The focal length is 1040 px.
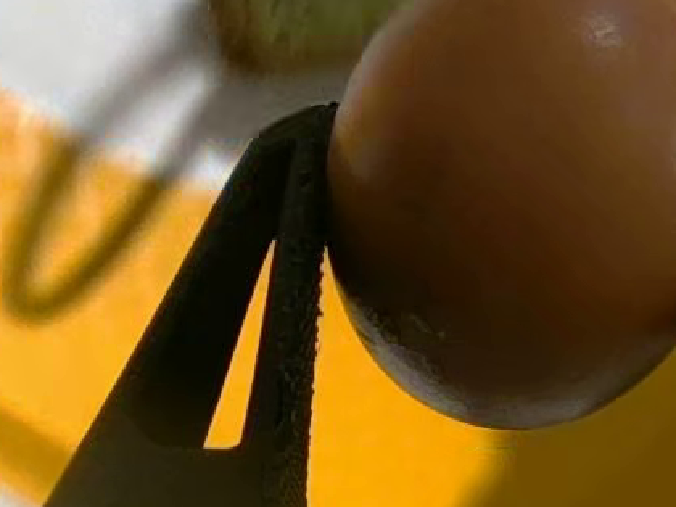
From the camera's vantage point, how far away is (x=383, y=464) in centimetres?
25.8

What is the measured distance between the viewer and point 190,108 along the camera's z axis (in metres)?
0.199

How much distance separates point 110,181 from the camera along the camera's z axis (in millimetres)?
218

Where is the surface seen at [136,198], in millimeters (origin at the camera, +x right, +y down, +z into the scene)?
(-41, -12, 220)

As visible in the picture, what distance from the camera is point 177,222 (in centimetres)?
22.3

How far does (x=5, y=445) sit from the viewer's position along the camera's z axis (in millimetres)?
237

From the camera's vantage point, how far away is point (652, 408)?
257 millimetres

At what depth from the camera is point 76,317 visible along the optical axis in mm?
231

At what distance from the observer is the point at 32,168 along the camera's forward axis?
21.5 cm

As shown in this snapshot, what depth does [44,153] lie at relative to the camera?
0.214 metres
